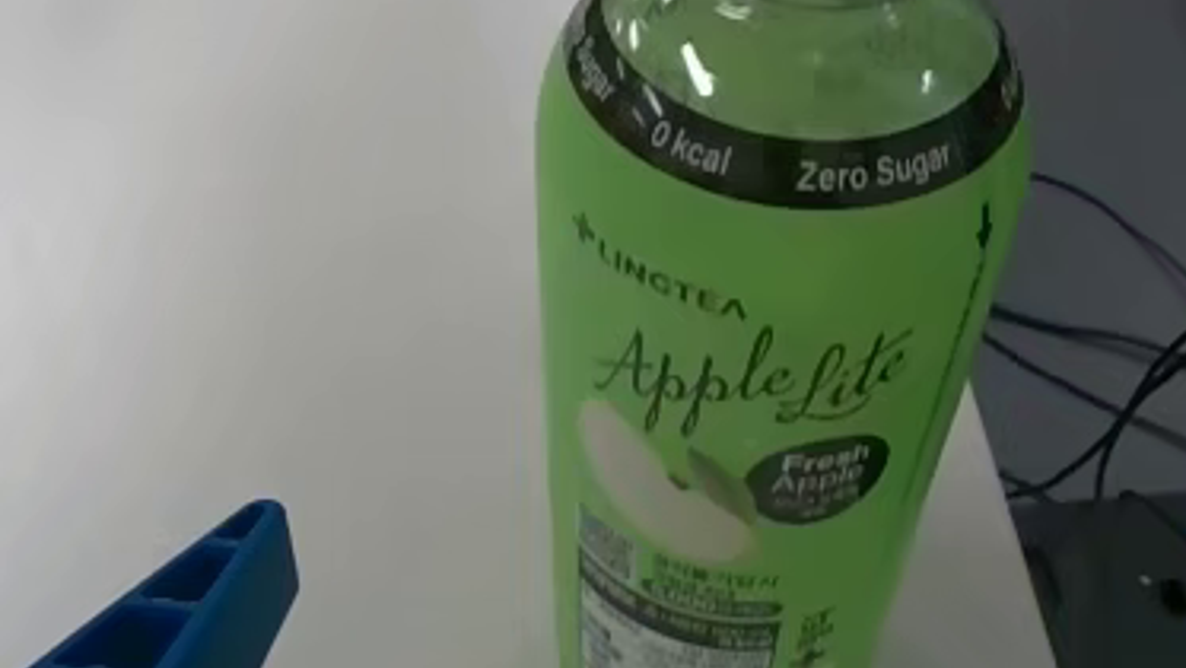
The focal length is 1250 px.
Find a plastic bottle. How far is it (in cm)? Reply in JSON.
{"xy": [780, 189], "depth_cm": 13.3}
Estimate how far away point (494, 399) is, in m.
0.308
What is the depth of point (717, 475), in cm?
16.2
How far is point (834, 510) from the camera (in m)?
0.169
